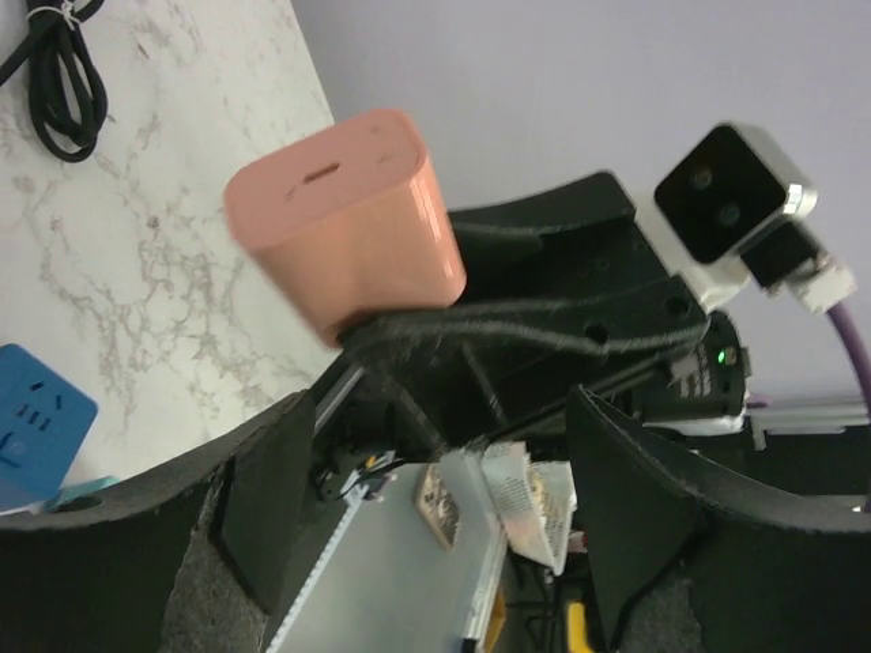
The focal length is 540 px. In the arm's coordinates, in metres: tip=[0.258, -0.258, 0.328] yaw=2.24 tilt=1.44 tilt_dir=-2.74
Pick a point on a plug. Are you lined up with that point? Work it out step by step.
Plug: at (46, 415)
Going straight down, the gripper lands at: (405, 399)
Error right in the picture ≈ 0.015 m (measured parallel to the ground, though from here the point appears left of the landing spot)
Error up in the picture ≈ 0.022 m (measured parallel to the ground, though from here the point appears below the landing spot)
Picture right, in the arm's axes = (cos(yaw), sin(yaw)) = (cos(2.24), sin(2.24)) = (-0.620, 0.784)
Picture up, in the arm's axes = (-sin(yaw), cos(yaw)) = (-0.784, -0.620)
Move = error right * picture right + error up * picture up = 0.015 * (-0.620, 0.784) + 0.022 * (-0.784, -0.620) = (-0.027, -0.002) m
Goal = tip + move = (0.258, -0.258) + (-0.027, -0.002) = (0.231, -0.260) m
Length of the move = sqrt((-0.027)^2 + (-0.002)^2) = 0.027 m
Lined up (within 0.02 m)? 0.027 >= 0.02, so no
